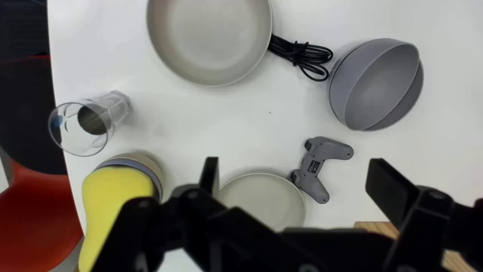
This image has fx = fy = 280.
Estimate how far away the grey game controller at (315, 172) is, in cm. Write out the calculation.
Real span ≈ 13.2 cm
Edges: (305, 192), (333, 140)
Span in pixels = sqrt((333 - 305)^2 + (192 - 140)^2) = 59 px
Distance = focal length * real span / span in pixels = 280 * 13.2 / 59 = 62.6 cm
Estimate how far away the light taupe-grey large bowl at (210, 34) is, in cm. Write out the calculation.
Real span ≈ 21.2 cm
Edges: (151, 43), (268, 43)
Span in pixels = 268 - 151 = 117 px
Distance = focal length * real span / span in pixels = 280 * 21.2 / 117 = 50.7 cm
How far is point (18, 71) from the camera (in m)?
0.801
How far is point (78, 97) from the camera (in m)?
0.578
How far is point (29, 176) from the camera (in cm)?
112.7
